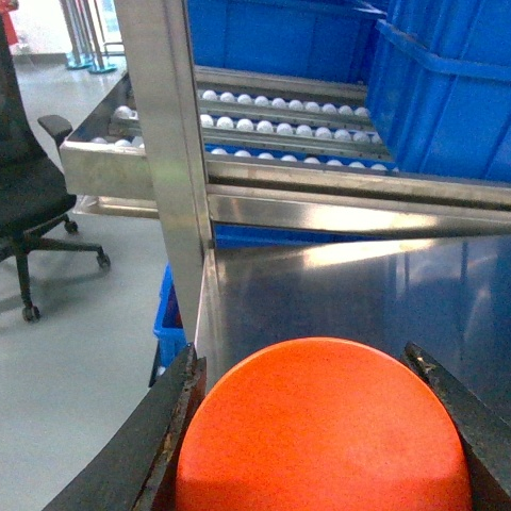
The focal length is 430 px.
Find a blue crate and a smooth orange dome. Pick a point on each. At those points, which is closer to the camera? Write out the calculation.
Blue crate: at (452, 117), depth ≈ 59.9 cm
Smooth orange dome: at (323, 425), depth ≈ 6.7 cm
Comparison: 6.7 < 59.9
Closer to the camera: smooth orange dome
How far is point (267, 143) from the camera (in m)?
0.766
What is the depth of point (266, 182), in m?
0.598
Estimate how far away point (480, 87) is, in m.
0.571
